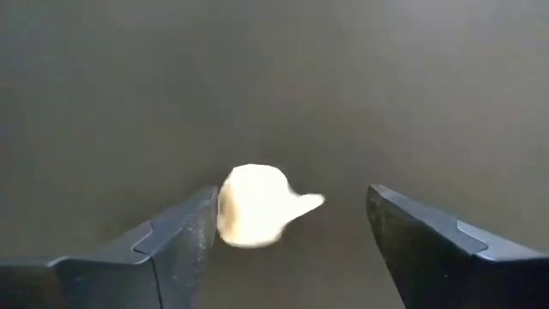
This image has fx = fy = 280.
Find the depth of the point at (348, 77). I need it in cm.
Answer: 15.1 centimetres
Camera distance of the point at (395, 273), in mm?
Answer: 88 millimetres
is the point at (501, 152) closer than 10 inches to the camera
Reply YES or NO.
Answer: YES
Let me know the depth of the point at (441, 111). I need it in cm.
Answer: 15.2 centimetres
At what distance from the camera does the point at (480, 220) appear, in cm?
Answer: 14.7 centimetres
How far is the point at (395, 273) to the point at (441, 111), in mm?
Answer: 103 millimetres
